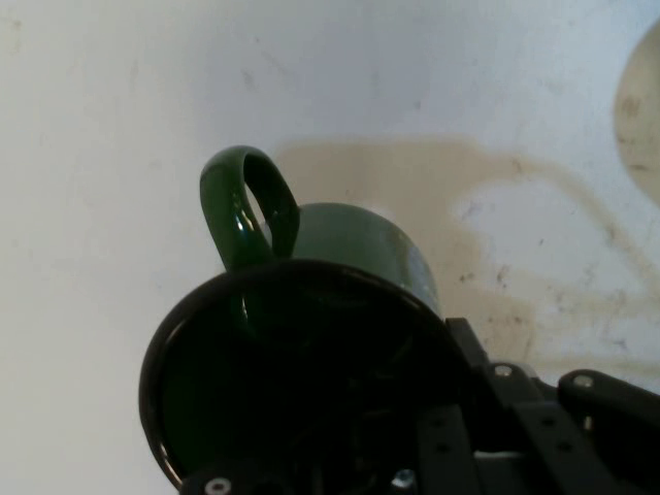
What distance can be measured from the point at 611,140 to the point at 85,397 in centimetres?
30.5

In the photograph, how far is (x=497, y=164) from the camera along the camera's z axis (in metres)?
0.28

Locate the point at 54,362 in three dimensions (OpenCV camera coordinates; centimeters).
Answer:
(-15.8, 6.6, 36.0)

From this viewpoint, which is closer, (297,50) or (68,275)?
(297,50)

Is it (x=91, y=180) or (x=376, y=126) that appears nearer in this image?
(x=376, y=126)

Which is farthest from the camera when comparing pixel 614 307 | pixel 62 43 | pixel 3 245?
pixel 3 245

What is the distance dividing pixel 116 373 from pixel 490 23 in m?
0.27

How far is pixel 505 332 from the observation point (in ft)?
0.97

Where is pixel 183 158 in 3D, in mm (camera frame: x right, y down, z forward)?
(-74, -45, 315)

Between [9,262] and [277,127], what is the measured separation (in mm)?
176

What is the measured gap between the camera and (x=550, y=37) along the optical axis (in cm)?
26.3

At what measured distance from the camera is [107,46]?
0.31m

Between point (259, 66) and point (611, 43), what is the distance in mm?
153

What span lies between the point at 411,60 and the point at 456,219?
0.07 m

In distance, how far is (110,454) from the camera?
365 mm

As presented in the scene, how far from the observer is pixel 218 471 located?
11.3 centimetres

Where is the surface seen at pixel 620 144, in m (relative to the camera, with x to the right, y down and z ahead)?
(0.122, -0.044, 0.266)

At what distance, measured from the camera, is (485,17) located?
0.27 m

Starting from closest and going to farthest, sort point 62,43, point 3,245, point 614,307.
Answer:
1. point 614,307
2. point 62,43
3. point 3,245

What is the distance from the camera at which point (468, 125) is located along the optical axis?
10.98 inches

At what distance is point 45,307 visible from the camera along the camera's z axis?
1.159 ft

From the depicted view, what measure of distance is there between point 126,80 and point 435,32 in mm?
153

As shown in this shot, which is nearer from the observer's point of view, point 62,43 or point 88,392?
point 62,43
